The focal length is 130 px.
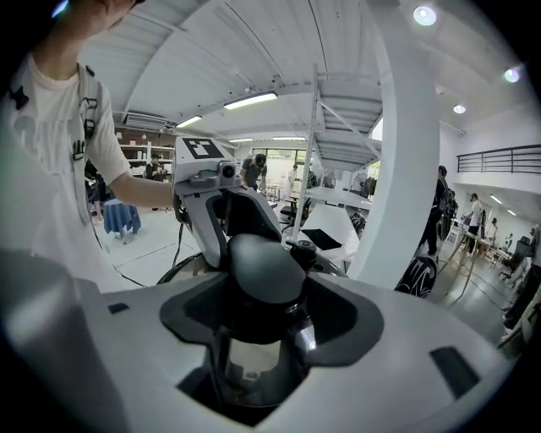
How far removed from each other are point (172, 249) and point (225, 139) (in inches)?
201.83

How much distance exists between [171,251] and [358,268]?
2.127 m

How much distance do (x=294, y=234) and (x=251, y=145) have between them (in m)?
5.661

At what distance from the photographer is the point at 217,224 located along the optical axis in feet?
0.407

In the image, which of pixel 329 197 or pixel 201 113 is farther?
pixel 201 113

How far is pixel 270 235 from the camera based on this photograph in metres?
0.147

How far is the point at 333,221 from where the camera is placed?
60.84 inches

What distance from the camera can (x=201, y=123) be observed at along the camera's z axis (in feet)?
12.517

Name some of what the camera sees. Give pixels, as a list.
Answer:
- small black valve (302,250)

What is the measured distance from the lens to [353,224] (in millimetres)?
1640

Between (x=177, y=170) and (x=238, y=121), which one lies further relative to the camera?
(x=238, y=121)

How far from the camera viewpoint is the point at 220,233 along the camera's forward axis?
118 millimetres

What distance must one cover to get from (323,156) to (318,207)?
104.4 cm

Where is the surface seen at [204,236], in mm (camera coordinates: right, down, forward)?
(-62, 23, 111)

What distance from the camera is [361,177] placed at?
428.6 centimetres

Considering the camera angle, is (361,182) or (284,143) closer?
(361,182)

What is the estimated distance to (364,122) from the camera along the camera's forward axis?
100.2 cm

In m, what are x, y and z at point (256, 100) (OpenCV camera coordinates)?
(-0.240, -2.049, 1.885)
